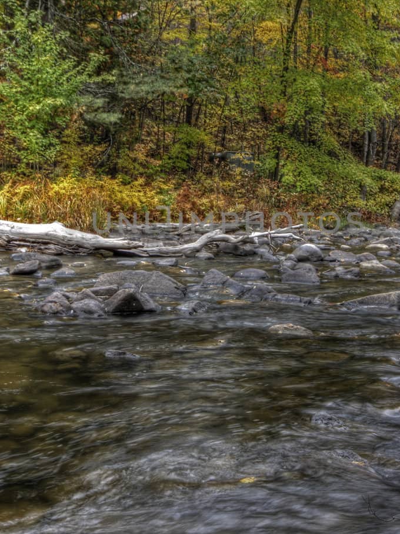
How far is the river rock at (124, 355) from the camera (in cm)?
374.2
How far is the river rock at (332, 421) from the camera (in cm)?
271.5
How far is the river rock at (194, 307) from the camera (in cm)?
529.3
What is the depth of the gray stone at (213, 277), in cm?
675.8
